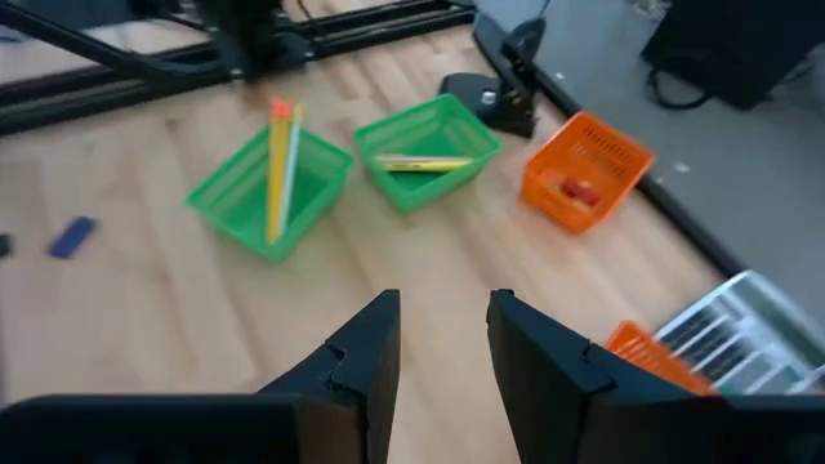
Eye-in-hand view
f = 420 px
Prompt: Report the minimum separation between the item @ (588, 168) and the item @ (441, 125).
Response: approximately 4 cm

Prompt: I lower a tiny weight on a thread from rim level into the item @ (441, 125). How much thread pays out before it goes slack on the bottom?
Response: approximately 5 cm

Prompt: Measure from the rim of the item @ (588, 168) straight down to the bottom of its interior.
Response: approximately 4 cm

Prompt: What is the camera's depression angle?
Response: approximately 57°

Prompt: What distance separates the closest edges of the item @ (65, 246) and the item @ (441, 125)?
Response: approximately 30 cm

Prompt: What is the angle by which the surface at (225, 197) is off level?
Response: approximately 73°

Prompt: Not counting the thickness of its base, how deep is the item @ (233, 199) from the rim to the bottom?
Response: approximately 5 cm

